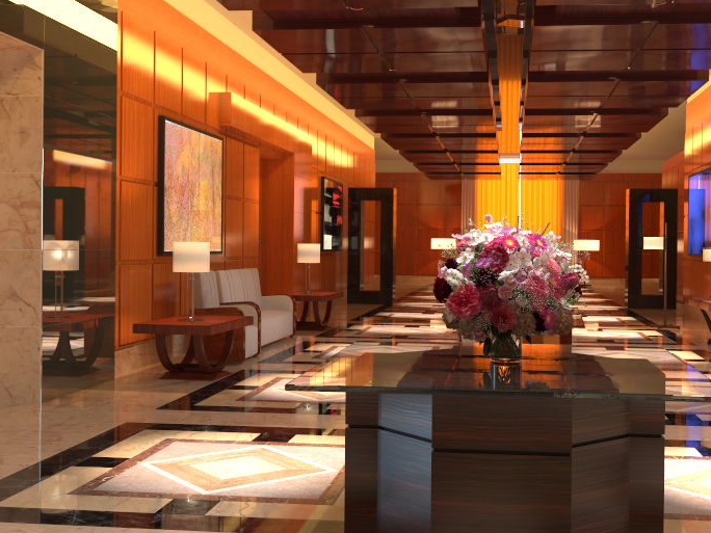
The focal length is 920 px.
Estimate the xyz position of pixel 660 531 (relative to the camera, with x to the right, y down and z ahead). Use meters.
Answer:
(1.24, 1.08, 3.69)

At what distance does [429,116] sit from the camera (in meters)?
14.3

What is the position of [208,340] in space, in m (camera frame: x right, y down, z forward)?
(-1.52, 0.76, 9.66)

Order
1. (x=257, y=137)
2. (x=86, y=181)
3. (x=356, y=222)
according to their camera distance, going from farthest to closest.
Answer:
(x=356, y=222), (x=257, y=137), (x=86, y=181)

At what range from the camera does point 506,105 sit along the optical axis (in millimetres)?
18723

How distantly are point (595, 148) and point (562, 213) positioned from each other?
471 inches

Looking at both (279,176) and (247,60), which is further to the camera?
(279,176)

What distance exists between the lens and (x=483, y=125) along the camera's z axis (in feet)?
50.0

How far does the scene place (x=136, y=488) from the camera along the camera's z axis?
479 cm

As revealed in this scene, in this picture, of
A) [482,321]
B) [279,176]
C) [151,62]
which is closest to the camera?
[482,321]

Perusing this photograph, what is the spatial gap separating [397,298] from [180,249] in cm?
1358

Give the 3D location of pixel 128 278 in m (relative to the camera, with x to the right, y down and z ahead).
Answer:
(-2.18, 0.12, 9.01)

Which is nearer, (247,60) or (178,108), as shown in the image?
(178,108)

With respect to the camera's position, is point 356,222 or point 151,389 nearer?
point 151,389

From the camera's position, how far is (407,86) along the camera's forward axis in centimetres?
1166

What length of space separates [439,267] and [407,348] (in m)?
26.7

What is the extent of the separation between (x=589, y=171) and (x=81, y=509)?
21478 millimetres

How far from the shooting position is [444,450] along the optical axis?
3447 mm

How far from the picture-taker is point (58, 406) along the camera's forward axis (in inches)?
283

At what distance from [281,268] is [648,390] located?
12.0 m

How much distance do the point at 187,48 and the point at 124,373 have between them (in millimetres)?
3843

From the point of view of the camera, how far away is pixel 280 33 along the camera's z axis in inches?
349

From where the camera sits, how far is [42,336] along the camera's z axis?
730 centimetres
